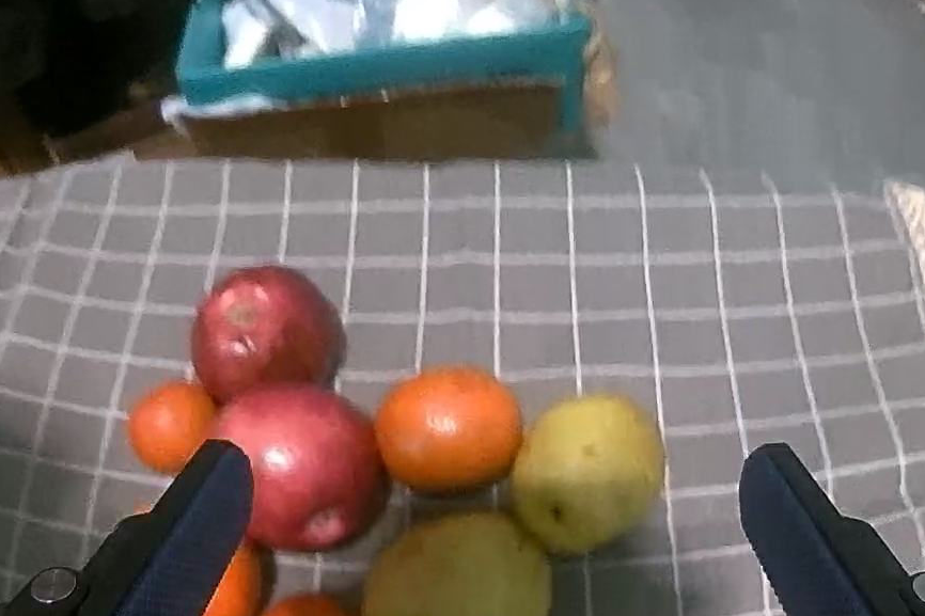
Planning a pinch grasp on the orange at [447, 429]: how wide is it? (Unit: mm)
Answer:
Around 59 mm.
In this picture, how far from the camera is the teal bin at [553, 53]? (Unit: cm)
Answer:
Around 52.3 cm.
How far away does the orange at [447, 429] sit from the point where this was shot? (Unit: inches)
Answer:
Around 10.1 in.
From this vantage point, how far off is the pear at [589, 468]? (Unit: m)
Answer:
Around 0.239 m.
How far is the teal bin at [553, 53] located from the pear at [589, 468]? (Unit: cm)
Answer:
Around 38.2 cm.
